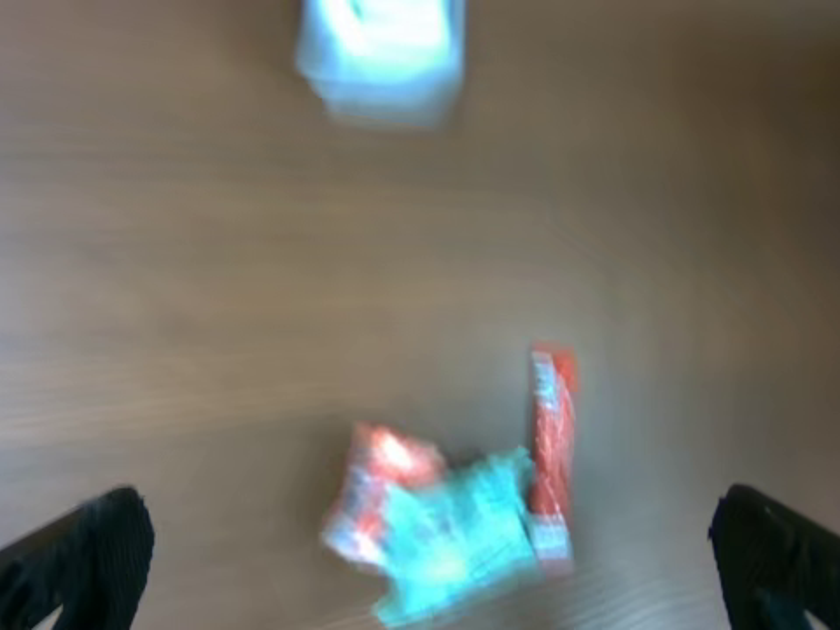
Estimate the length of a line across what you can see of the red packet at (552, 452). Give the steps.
True size ≈ 16.6 cm
Opposite edges: (551, 573), (554, 347)
Size in the image = √((554 − 551)² + (573 − 347)²) = 226 px
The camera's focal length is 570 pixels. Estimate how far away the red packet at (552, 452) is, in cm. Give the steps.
Distance from the camera = focal length × true size ÷ size in the image = 570 × 16.6 ÷ 226 = 41.9 cm
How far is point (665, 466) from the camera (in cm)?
47.3
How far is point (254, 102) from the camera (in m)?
0.376
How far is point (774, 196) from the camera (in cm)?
59.3
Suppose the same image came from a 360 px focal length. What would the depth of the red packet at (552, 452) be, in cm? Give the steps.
Distance from the camera = focal length × true size ÷ size in the image = 360 × 16.6 ÷ 226 = 26.4 cm
